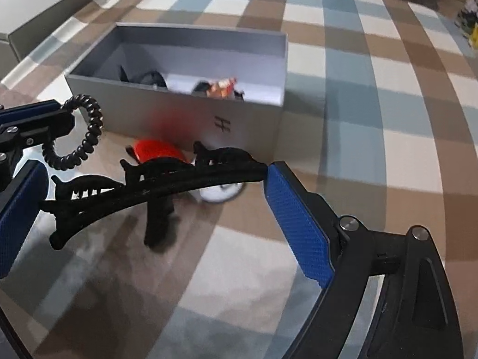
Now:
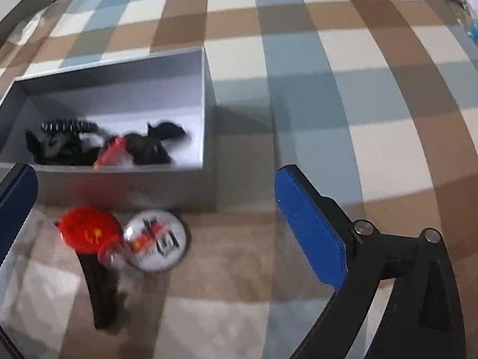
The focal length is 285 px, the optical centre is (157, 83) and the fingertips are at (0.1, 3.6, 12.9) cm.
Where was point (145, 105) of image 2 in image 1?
[226, 73]
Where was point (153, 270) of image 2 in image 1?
[209, 200]
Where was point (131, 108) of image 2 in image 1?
[212, 73]
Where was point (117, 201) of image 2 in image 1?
[191, 136]
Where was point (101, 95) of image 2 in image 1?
[190, 55]
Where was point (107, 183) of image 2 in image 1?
[194, 109]
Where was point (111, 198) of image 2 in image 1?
[189, 130]
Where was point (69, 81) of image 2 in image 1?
[164, 36]
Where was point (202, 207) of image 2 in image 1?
[262, 156]
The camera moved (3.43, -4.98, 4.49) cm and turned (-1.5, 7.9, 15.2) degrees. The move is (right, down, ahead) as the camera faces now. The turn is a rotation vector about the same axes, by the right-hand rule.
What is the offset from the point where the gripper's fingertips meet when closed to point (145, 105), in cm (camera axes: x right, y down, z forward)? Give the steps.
Same point in image 1: (226, 73)
Lens distortion: small
Corrected for the turn = (226, 73) rotated by (1.5, -7.9, -15.2) degrees = (180, 54)
Disparity in y = 54 − 105 = -51 px
Pixels from centre = 54 − 83 = -29 px
Depth = (focal length × move down − pixels from centre × move ahead) ÷ disparity = (285 × (-4.98) − (-29) × 4.49) ÷ (-51) = (-1419.3 − (-130.21)) ÷ (-51) = -1289.09 ÷ (-51) = 25.3 cm
Right of the camera = (x − centre x) × depth ÷ focal length = (145 − 157) × 25.3 ÷ 285 = -1.1 cm
Down from the camera = (y − centre y) × depth ÷ focal length = (105 − 83) × 25.3 ÷ 285 = 2.0 cm
From the fingertips = (right, down, depth) − fingertips = (-1.1, 2.0, 25.3) − (0.1, 3.6, 12.9) = (-1.2, -1.6, 12.4) cm
Would closing now pinch that exact spot? no
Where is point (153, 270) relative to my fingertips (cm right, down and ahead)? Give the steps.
Same point in image 1: (209, 200)
Lens distortion: too large to triangulate
Depth ≈ 15.8 cm
Right of the camera ≈ -0.3 cm
Down from the camera ≈ 12.3 cm
From the fingertips = (right, down, depth) − fingertips = (-0.3, 12.3, 15.8) − (0.1, 3.6, 12.9) = (-0.4, 8.7, 2.9) cm
Would closing now pinch that exact spot? no
